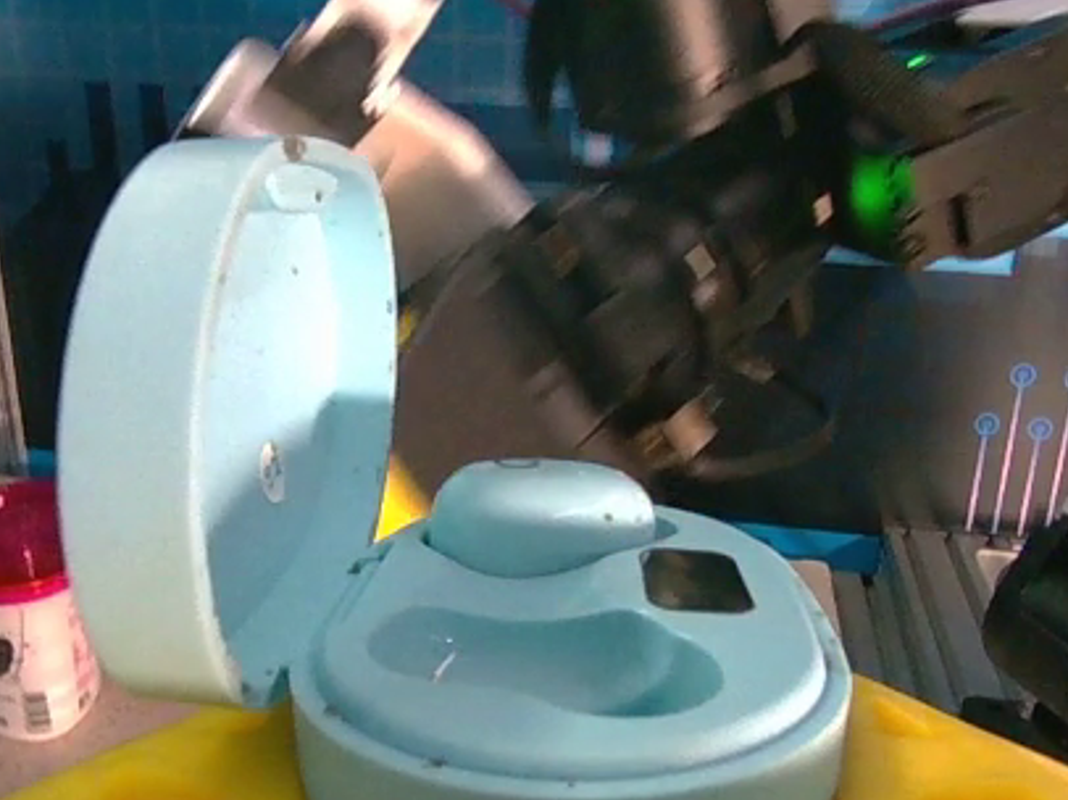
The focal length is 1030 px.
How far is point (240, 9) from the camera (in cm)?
72.4
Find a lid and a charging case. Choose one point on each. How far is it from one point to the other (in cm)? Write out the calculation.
Lid: at (180, 509), depth: about 6.5 cm
Charging case: at (672, 785), depth: about 6.2 cm
Gap across the image: about 3.5 cm
Depth gap = 6.5 - 6.2 = 0.3 cm
Straight-line distance = sqrt(gap across the image^2 + depth gap^2) = sqrt(3.5^2 + 0.3^2) = 3.5 cm
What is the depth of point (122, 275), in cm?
6.7
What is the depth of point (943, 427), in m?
0.732
